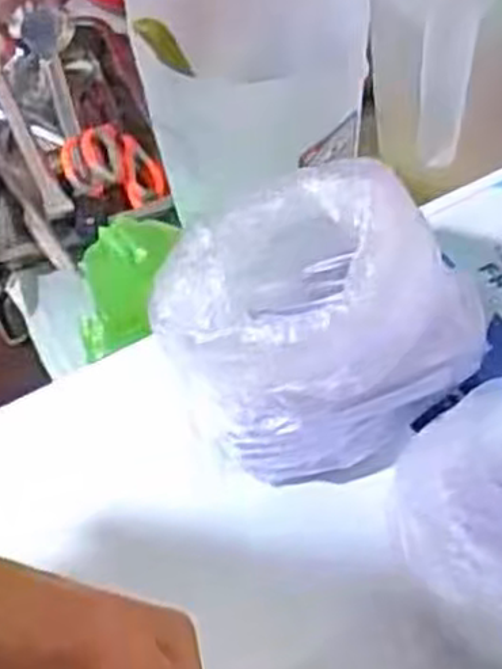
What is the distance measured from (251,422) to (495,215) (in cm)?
26.8

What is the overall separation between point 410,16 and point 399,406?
0.40m

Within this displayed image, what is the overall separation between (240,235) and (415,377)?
0.13 m

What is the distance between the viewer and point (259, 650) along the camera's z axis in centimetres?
53.4

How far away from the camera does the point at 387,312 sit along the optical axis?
507 mm

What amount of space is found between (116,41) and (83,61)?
0.175 ft

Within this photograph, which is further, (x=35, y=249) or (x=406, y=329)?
(x=35, y=249)

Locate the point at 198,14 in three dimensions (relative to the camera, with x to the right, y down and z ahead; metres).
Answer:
(-0.040, -0.247, 0.759)

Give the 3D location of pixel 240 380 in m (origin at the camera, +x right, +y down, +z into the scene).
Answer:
(-0.005, 0.023, 0.516)

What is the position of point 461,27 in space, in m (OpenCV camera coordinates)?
(0.151, -0.220, 0.702)

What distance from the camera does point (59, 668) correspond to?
0.34 meters

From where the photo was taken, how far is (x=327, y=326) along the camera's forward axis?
488mm

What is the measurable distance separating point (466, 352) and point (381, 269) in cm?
12.2

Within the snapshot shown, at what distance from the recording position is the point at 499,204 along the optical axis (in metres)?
0.70

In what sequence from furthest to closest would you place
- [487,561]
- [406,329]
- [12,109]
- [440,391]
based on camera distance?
1. [12,109]
2. [440,391]
3. [406,329]
4. [487,561]

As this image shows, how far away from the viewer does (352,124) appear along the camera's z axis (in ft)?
2.33

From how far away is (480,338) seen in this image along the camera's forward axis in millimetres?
608

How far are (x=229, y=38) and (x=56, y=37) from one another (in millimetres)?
279

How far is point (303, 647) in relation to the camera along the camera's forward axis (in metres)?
0.53

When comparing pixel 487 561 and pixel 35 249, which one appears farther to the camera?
pixel 35 249

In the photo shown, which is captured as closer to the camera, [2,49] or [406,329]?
[406,329]

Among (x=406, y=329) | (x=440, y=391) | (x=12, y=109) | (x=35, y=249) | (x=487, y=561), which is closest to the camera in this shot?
(x=487, y=561)

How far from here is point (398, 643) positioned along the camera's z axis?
1.711 feet
